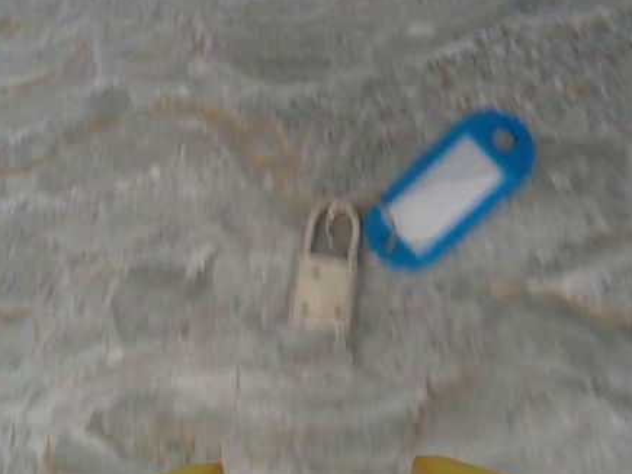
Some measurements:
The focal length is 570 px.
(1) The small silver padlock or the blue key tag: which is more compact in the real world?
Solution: the small silver padlock
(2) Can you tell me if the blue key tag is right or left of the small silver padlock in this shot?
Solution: right
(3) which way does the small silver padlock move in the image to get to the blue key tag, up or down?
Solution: up
